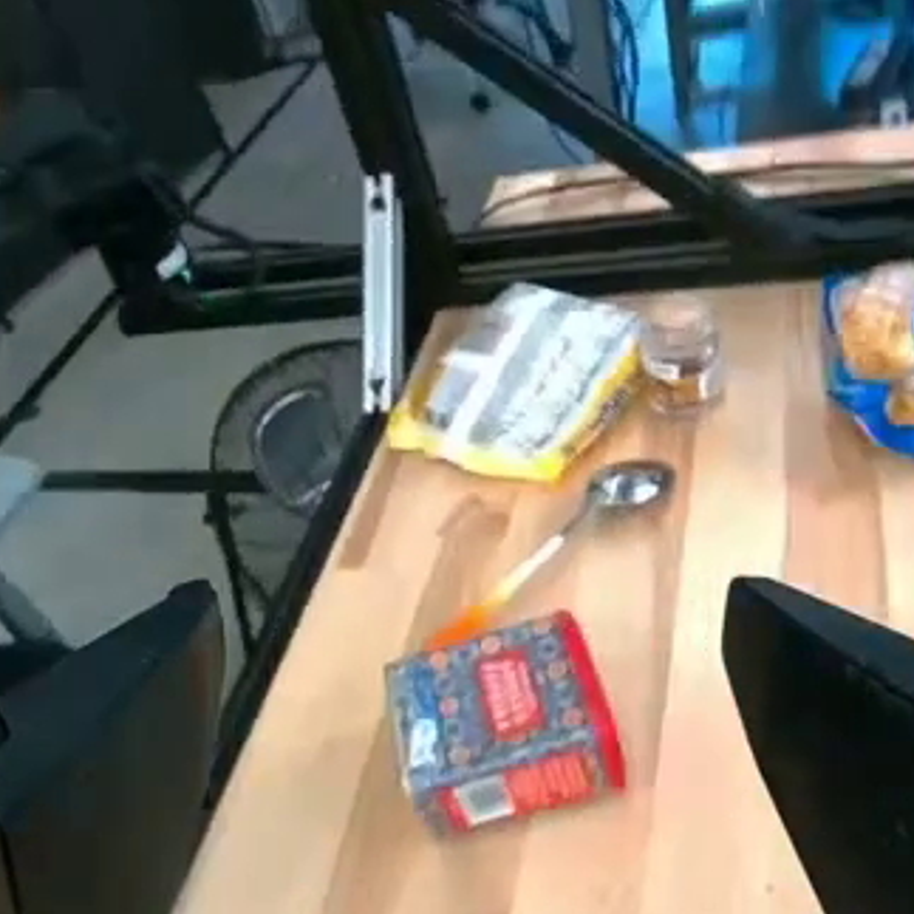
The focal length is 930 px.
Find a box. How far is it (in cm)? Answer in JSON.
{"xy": [499, 703], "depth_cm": 35.7}
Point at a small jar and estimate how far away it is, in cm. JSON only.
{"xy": [680, 340], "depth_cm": 47.8}
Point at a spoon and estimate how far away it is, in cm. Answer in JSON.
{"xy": [629, 485], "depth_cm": 46.6}
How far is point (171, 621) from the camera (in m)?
0.096
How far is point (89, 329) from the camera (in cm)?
281.0
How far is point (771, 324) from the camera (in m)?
0.541
